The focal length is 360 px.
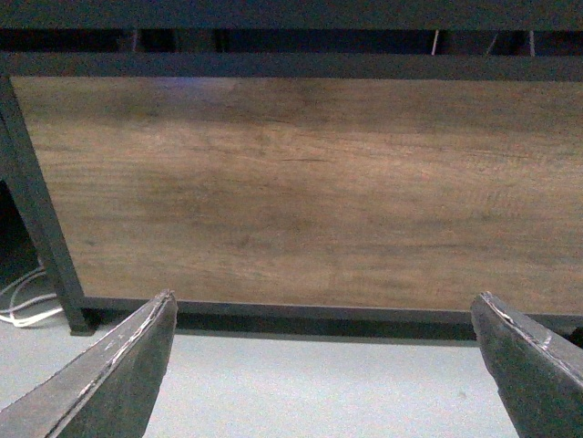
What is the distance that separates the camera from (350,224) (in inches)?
21.95

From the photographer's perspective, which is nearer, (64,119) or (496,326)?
(496,326)

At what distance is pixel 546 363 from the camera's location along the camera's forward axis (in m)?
0.074

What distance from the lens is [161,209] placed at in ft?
1.817

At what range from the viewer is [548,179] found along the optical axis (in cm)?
50.5

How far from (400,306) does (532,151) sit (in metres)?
0.324

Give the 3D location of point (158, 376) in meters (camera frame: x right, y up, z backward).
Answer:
(-0.033, -0.038, -0.089)

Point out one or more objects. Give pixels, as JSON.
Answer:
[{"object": "black rail", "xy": [274, 64]}]

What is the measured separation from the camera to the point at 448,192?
20.56 inches

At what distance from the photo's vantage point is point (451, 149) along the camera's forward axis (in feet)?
1.602

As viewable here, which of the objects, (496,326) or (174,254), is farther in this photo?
(174,254)

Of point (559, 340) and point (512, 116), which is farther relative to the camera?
point (512, 116)

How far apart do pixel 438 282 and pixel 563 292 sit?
0.214 m

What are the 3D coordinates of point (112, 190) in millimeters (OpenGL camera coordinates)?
(-268, 50, -539)

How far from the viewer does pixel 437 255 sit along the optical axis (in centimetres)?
58.3

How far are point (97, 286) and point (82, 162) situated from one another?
0.808 ft

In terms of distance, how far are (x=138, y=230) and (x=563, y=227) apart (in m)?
0.659

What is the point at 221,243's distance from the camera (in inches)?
23.07
